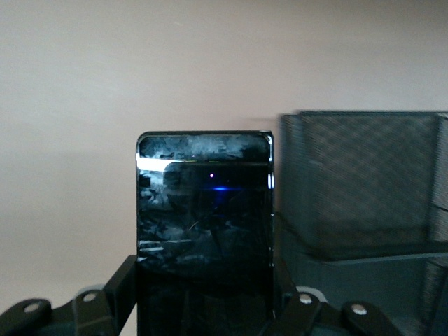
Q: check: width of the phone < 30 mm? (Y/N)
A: N
